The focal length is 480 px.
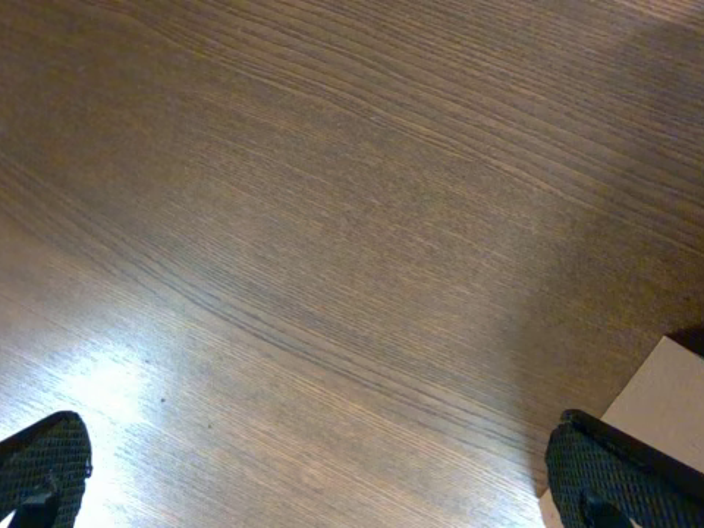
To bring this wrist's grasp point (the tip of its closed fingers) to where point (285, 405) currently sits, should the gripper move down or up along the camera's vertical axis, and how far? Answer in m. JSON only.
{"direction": "down", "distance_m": 0.068}

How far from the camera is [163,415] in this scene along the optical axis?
0.360 m

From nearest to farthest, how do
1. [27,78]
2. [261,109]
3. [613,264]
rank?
[613,264]
[261,109]
[27,78]

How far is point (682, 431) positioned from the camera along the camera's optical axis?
0.753 ft

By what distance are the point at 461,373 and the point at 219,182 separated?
20.6 centimetres

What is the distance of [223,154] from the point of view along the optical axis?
0.318 metres

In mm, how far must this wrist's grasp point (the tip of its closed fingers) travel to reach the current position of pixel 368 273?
221

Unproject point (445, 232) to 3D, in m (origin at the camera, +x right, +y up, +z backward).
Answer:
(0.057, 0.020, -0.301)

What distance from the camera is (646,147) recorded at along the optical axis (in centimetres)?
27.4

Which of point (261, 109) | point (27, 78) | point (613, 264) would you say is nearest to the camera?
point (613, 264)

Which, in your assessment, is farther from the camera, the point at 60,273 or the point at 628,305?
the point at 60,273

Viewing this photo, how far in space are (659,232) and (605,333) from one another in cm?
6.6

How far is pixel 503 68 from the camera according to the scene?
28.1cm

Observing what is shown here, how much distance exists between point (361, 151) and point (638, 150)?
0.519 ft

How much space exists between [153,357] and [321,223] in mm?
168

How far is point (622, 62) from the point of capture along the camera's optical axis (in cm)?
27.0

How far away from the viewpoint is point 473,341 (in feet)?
1.012

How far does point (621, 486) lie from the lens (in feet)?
0.247

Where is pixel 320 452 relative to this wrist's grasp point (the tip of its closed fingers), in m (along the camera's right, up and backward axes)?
(-0.017, -0.101, -0.245)

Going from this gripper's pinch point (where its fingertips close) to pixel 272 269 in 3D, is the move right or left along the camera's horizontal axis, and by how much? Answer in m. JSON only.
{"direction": "left", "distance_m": 0.049}

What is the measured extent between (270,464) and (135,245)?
0.190 metres

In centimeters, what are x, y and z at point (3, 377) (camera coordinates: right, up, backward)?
(-29.4, -9.6, -38.3)

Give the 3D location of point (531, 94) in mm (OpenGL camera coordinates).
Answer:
(103, 98, -280)

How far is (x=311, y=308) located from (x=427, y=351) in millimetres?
82

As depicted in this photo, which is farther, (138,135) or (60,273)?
(60,273)

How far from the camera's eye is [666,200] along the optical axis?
0.908 ft

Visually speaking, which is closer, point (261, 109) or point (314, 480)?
point (261, 109)
